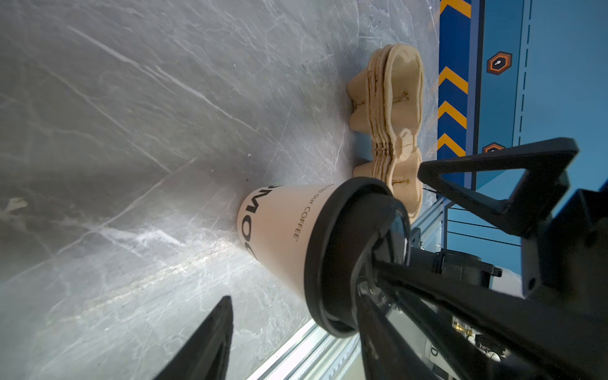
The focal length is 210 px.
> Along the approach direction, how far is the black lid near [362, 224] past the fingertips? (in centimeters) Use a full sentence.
In the pointing direction, the distance still to close between the jaws and the black lid is 2.5 cm.
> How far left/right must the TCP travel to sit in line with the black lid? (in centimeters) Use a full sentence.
The side offset from the fingertips to the black lid works out to 3.2 cm to the right.
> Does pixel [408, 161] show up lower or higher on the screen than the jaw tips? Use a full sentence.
In the photo, pixel [408, 161] appears higher than the jaw tips.
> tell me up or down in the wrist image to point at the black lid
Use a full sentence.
To point straight at the black lid, the robot's hand shifts in its camera picture up.
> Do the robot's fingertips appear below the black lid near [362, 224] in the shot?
Yes.
